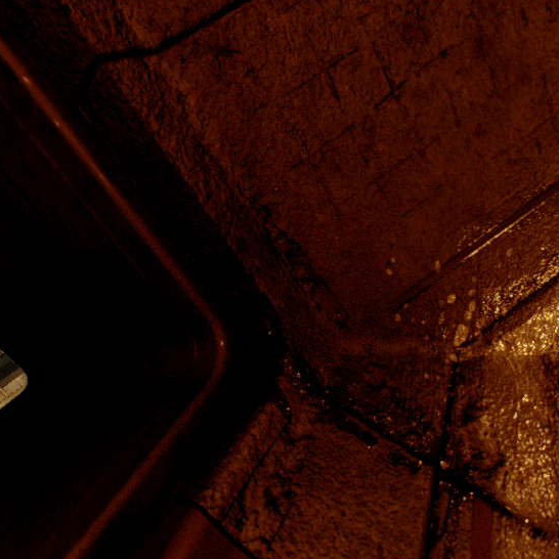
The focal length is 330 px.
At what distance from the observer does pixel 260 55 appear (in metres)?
0.59

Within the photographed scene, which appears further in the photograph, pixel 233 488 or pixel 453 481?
pixel 453 481

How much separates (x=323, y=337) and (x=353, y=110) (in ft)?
1.50

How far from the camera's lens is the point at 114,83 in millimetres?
492

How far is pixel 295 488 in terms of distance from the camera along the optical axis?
1.66 feet

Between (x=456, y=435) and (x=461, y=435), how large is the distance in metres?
0.01

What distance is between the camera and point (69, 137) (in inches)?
21.0

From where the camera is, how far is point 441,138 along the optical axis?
0.69m

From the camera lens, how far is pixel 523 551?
52 cm

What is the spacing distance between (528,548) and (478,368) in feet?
1.15

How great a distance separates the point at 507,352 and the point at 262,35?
916 millimetres

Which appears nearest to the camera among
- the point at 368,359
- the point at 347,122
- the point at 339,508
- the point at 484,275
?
the point at 339,508

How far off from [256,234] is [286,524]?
1.54 feet

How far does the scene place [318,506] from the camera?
50cm

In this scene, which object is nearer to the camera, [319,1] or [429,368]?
[319,1]

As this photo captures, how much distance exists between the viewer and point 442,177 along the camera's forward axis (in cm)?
70

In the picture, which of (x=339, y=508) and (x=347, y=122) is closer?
(x=339, y=508)

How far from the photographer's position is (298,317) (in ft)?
2.13

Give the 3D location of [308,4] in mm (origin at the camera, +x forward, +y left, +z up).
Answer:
(587, -53, 483)

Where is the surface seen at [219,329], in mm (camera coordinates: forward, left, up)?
(644, 115, -98)

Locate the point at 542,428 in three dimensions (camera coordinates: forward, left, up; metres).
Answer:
(0.70, -0.58, -0.33)

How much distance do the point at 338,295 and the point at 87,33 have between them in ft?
1.95

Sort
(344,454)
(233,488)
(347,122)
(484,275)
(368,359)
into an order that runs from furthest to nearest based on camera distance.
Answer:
1. (484,275)
2. (368,359)
3. (347,122)
4. (344,454)
5. (233,488)
